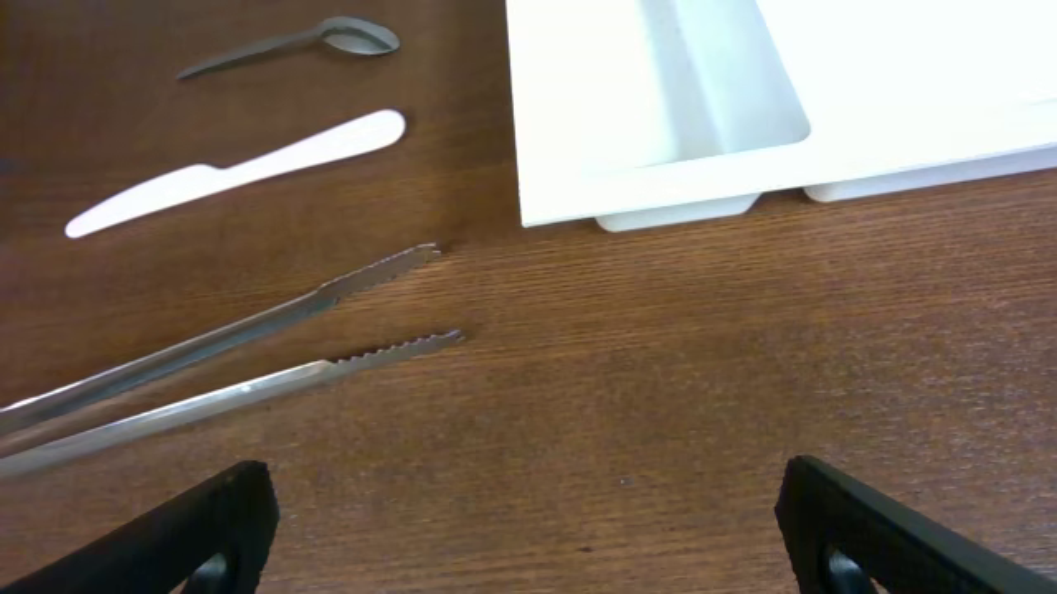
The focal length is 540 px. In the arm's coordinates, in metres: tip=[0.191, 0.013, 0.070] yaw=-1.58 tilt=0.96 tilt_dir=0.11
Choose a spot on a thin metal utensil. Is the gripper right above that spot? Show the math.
Thin metal utensil: at (317, 372)
Where the gripper would land: (570, 528)
Error right in the image ≈ -0.095 m
Error up in the image ≈ 0.055 m
Image right, in the arm's axes = (cos(yaw), sin(yaw)) = (cos(-1.58), sin(-1.58)) = (-0.009, -1.000)
Image up, in the arm's axes = (-sin(yaw), cos(yaw)) = (1.000, -0.009)
Move = error right × image right + error up × image up = -0.095 × (-0.009, -1.000) + 0.055 × (1.000, -0.009) = (0.056, 0.095) m
New position = tip + move = (0.191, 0.013) + (0.056, 0.095) = (0.247, 0.108) m
Distance to move = √(0.056² + 0.095²) = 0.110 m
Lined up (within 0.02 m)? 0.110 ≥ 0.02, so no
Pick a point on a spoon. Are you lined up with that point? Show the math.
Spoon: at (357, 35)
Where the gripper would land: (570, 528)
Error right in the image ≈ -0.109 m
Error up in the image ≈ 0.246 m
Image right, in the arm's axes = (cos(yaw), sin(yaw)) = (cos(-1.58), sin(-1.58)) = (-0.009, -1.000)
Image up, in the arm's axes = (-sin(yaw), cos(yaw)) = (1.000, -0.009)
Move = error right × image right + error up × image up = -0.109 × (-0.009, -1.000) + 0.246 × (1.000, -0.009) = (0.247, 0.107) m
New position = tip + move = (0.191, 0.013) + (0.247, 0.107) = (0.438, 0.120) m
Distance to move = √(0.247² + 0.107²) = 0.269 m
Lined up (within 0.02 m)? 0.269 ≥ 0.02, so no
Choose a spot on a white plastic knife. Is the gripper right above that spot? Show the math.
White plastic knife: at (365, 134)
Where the gripper would land: (570, 528)
Error right in the image ≈ -0.094 m
Error up in the image ≈ 0.174 m
Image right, in the arm's axes = (cos(yaw), sin(yaw)) = (cos(-1.58), sin(-1.58)) = (-0.009, -1.000)
Image up, in the arm's axes = (-sin(yaw), cos(yaw)) = (1.000, -0.009)
Move = error right × image right + error up × image up = -0.094 × (-0.009, -1.000) + 0.174 × (1.000, -0.009) = (0.175, 0.092) m
New position = tip + move = (0.191, 0.013) + (0.175, 0.092) = (0.366, 0.105) m
Distance to move = √(0.175² + 0.092²) = 0.198 m
Lined up (within 0.02 m)? 0.198 ≥ 0.02, so no
